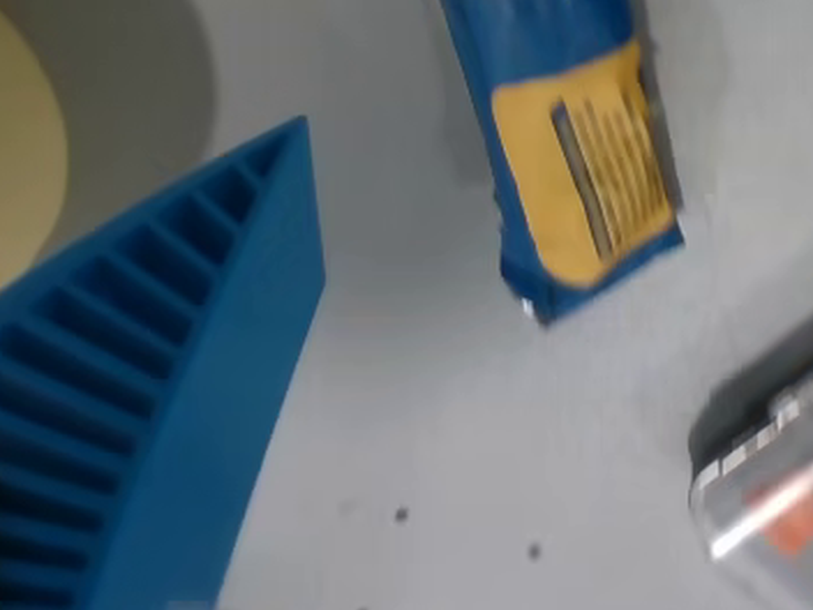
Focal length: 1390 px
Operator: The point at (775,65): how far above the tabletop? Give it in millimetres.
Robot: It's 0 mm up.
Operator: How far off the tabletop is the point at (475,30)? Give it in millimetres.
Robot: Its height is 25 mm.
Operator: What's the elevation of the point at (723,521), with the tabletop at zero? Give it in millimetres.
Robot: Its height is 17 mm.
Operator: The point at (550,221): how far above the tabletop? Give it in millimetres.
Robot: It's 28 mm up.
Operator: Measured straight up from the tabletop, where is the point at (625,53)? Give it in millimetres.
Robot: Its height is 25 mm.
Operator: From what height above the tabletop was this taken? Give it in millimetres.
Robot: It's 281 mm up.
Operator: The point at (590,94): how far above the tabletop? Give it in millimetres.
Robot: Its height is 29 mm.
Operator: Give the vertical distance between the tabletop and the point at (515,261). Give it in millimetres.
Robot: Its height is 25 mm.
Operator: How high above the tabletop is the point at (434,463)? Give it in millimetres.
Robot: It's 0 mm up.
